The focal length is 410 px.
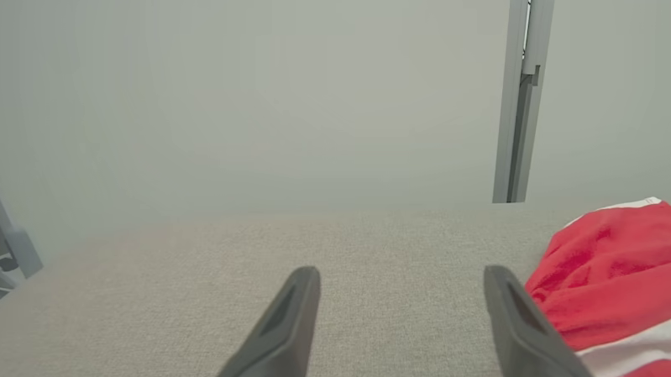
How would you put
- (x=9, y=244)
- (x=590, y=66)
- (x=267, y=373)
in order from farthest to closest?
(x=9, y=244)
(x=590, y=66)
(x=267, y=373)

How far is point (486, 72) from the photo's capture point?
705mm

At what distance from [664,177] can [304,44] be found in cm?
72.3

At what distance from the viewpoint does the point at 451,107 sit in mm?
731

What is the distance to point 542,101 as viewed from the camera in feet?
2.338

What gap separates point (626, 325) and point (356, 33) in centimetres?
62.9

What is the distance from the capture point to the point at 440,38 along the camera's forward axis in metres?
0.696

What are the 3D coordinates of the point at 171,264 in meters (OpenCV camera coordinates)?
(-0.150, 0.072, 0.403)

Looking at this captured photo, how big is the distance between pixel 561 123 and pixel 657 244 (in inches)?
20.27

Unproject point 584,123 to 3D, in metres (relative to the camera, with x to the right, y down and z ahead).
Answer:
(0.455, -0.123, 0.713)

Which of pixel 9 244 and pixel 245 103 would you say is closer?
pixel 245 103

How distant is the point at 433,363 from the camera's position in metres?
0.237

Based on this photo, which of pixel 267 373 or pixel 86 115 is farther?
pixel 86 115

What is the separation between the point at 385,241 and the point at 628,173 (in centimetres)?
62.5

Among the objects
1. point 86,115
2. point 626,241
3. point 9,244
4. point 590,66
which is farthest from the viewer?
point 9,244

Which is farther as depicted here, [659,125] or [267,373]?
[659,125]

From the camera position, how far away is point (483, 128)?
73.6 cm

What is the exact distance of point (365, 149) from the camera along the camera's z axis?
0.772 m

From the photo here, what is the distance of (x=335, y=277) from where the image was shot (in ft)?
1.123

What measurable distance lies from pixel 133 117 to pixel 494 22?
24.76 inches

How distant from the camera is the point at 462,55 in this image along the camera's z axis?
0.700 m

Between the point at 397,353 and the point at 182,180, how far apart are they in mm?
668

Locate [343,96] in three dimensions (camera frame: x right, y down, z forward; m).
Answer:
(0.017, -0.154, 0.744)
